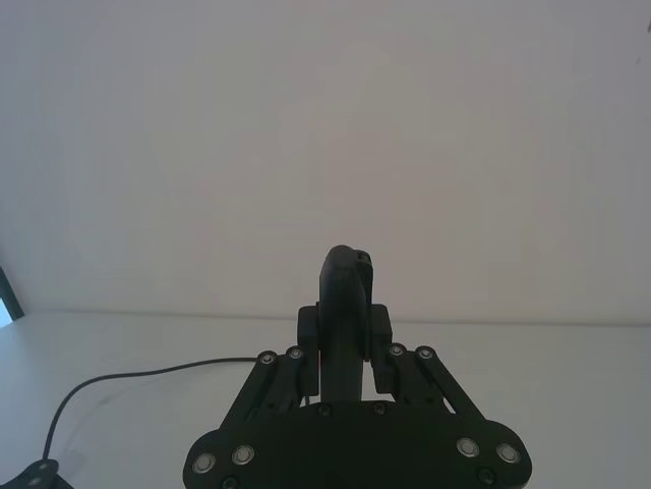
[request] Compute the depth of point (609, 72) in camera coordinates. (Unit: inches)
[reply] 15.5 inches
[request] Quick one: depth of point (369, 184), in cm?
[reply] 50.2 centimeters
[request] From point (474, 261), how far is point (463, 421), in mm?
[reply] 429 millimeters
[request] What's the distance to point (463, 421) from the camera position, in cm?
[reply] 10.9 centimeters
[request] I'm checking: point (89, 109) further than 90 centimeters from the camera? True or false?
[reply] False
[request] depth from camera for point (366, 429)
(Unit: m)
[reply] 0.107 meters
